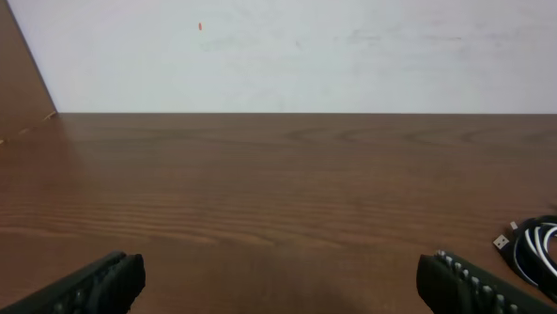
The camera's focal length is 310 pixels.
Tell me the distance between the camera and the spot at (117, 247).
(A) 33 cm
(B) 60 cm
(C) 205 cm
(D) 111 cm
A

90 cm — is the spot at (188, 152) closer than that to the camera?
(A) No
(B) Yes
B

Assess if the spot at (458, 305) is at a larger distance from the camera than the spot at (543, 256).
(A) Yes
(B) No
B

Range to the spot at (252, 243)?
(A) 22 cm
(B) 32 cm
(C) 49 cm
B

depth from camera for the spot at (379, 204)
(A) 23 cm
(B) 14 cm
(C) 37 cm
C

